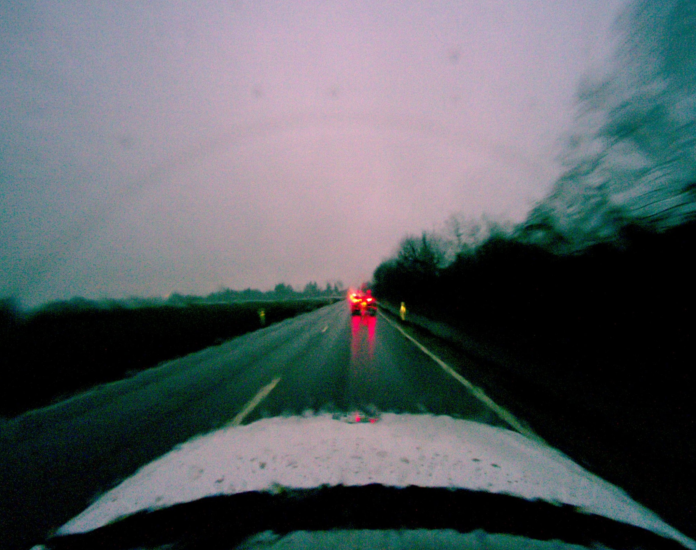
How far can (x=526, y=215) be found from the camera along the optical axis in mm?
14163

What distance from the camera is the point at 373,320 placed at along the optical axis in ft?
80.0

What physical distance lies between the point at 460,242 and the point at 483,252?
1040 cm

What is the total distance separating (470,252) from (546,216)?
774 cm

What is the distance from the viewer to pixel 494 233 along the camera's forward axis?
23.8 m

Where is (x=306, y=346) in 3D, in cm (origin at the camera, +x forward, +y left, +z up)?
(956, 125, -218)

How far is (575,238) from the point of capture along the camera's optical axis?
37.6 ft

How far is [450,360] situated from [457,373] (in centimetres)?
111

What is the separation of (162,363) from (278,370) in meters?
4.08

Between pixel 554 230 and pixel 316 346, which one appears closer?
pixel 316 346

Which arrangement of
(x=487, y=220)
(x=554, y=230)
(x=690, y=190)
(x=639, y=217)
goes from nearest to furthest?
(x=690, y=190) < (x=639, y=217) < (x=554, y=230) < (x=487, y=220)

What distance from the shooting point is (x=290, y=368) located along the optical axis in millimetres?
6593

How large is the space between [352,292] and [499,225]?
11.9 meters

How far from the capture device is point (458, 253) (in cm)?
2201

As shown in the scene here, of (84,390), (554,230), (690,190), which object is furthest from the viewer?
(554,230)

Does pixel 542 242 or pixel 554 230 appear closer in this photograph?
pixel 542 242

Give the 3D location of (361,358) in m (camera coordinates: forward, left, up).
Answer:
(7.46, -0.34, -1.99)

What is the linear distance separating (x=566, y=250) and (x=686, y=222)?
522cm

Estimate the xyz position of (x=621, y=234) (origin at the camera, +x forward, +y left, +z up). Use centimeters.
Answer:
(1085, -947, 135)

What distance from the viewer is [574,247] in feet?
39.6

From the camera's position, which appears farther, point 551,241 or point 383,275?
point 383,275

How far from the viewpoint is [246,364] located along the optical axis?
7331 mm

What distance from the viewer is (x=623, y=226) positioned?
30.1 feet
